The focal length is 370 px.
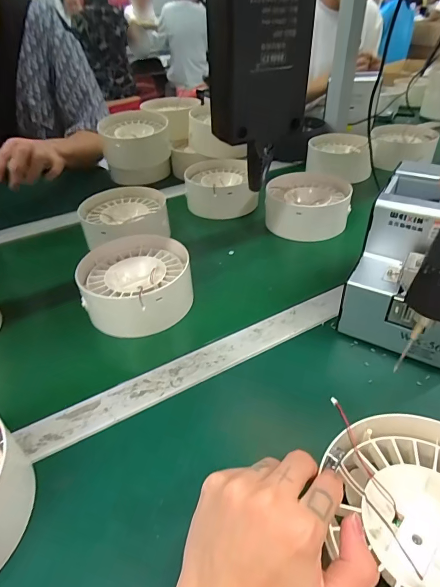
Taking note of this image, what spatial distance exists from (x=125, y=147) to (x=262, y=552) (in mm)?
723

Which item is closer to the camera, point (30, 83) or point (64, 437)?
point (64, 437)

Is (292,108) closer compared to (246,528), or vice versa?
(246,528)

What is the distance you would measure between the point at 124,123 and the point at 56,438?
704 mm

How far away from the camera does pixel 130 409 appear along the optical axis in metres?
0.364

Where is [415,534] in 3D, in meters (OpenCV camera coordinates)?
(0.134, 0.165, 0.250)

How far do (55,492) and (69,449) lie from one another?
37 mm

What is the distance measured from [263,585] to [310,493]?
0.165 feet

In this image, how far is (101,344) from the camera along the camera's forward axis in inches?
21.18

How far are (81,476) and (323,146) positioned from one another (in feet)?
2.695

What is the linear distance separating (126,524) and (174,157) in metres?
0.740

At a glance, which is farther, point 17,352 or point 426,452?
point 17,352

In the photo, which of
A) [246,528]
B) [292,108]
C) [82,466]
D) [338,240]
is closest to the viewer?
[246,528]

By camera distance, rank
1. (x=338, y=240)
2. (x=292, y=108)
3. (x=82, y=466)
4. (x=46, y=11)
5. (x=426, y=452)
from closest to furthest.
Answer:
(x=292, y=108)
(x=426, y=452)
(x=82, y=466)
(x=338, y=240)
(x=46, y=11)

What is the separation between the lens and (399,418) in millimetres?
277

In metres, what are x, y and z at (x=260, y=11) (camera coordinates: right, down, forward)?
(0.020, -0.137, 0.178)

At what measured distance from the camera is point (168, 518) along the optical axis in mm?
304

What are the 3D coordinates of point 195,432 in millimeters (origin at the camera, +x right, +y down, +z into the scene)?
(-24, 137, 361)

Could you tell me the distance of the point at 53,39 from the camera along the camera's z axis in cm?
82.1

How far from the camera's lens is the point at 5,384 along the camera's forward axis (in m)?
0.477

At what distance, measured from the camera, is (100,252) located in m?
0.507

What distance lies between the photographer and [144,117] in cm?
80.7

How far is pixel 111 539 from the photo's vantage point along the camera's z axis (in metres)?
0.288
